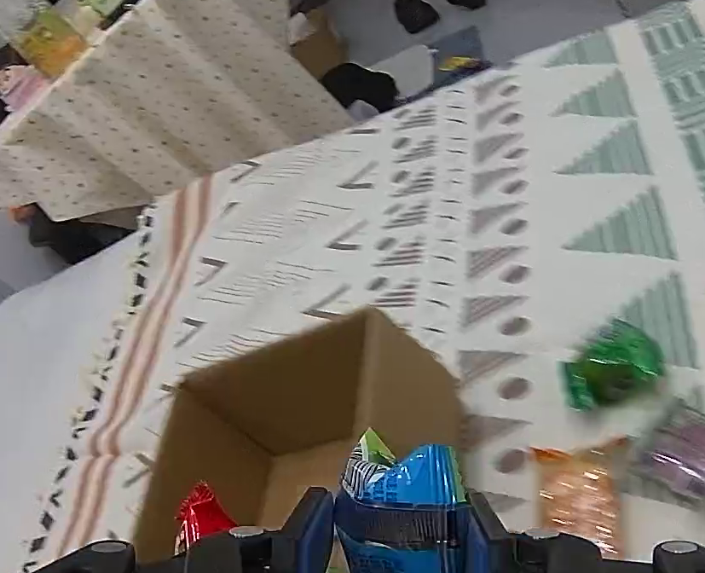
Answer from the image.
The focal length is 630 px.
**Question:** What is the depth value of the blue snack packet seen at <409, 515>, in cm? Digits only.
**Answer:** 12.0

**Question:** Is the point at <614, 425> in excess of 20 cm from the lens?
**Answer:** yes

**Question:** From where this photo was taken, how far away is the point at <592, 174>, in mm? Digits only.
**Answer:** 433

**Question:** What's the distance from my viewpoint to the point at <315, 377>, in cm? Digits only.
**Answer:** 35.4

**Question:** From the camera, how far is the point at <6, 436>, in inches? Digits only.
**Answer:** 30.2

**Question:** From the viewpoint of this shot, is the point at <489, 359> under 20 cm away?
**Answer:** no

